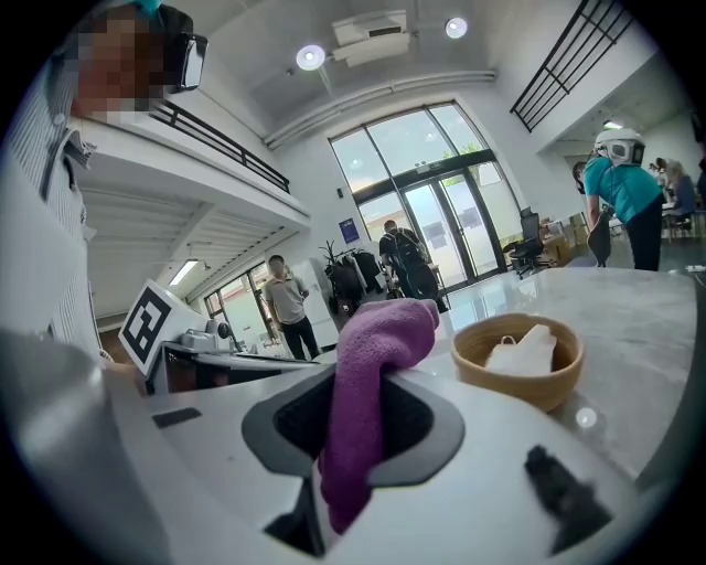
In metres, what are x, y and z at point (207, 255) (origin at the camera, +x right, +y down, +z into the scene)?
(-3.322, -0.592, 2.971)

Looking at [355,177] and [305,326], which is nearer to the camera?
[305,326]

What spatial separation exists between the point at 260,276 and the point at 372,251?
3087 millimetres

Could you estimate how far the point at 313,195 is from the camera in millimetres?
3405

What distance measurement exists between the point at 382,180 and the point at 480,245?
8.411ft

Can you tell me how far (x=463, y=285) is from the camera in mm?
3223

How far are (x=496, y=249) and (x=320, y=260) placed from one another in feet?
12.586

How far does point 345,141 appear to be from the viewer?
3.393 m

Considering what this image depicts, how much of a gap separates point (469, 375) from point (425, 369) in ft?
0.566

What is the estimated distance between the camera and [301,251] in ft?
11.539

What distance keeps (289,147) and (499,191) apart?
516.0 cm

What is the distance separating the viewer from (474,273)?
3134mm

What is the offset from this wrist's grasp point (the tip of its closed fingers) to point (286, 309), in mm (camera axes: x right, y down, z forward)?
(-867, 288, 1851)

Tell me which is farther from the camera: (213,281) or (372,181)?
(213,281)

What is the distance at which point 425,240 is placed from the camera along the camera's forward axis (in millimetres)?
3316

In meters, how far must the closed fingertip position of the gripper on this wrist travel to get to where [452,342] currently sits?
0.259

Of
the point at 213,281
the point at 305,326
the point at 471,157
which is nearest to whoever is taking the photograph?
the point at 305,326

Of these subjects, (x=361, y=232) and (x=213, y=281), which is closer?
(x=361, y=232)

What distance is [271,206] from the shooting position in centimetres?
226.8

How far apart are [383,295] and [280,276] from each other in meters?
1.919

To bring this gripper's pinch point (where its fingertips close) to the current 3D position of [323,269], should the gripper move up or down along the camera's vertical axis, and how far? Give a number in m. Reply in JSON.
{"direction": "up", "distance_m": 0.304}

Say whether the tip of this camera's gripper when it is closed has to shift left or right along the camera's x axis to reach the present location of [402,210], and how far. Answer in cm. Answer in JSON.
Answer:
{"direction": "right", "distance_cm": 97.3}

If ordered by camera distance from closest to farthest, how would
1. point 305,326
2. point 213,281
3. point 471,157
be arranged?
point 305,326 < point 471,157 < point 213,281

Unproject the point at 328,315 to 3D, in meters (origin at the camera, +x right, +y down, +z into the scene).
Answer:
(-0.523, 0.602, 2.975)

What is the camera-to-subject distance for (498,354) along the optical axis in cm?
21.1

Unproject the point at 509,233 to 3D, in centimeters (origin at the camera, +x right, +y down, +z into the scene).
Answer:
(337.5, -108.0, 286.5)

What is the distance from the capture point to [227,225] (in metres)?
2.427
